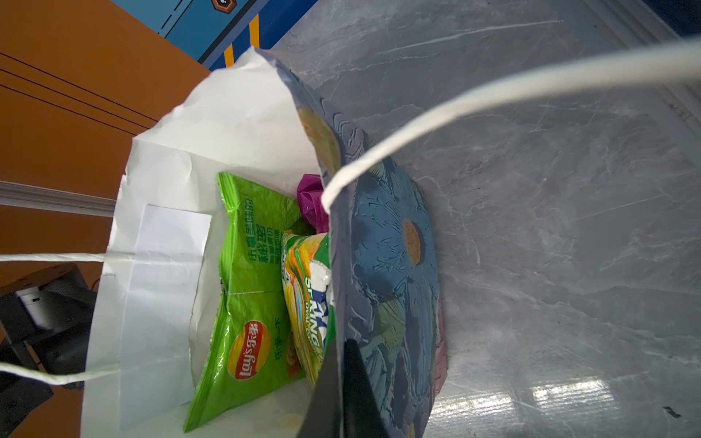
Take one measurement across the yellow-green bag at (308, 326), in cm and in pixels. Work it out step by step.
Real size ≈ 10.6 cm
Edges: (303, 236), (312, 383)
Apparent size = √((312 − 303)² + (383 − 236)²) = 147 px
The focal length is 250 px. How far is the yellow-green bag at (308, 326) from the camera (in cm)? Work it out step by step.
Distance = focal length × real size / apparent size = 250 × 10.6 / 147 = 18.0 cm
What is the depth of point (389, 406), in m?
0.109
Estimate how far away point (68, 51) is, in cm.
45.1
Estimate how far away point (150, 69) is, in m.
0.521
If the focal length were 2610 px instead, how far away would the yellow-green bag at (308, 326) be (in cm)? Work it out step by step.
Distance = focal length × real size / apparent size = 2610 × 10.6 / 147 = 188.2 cm
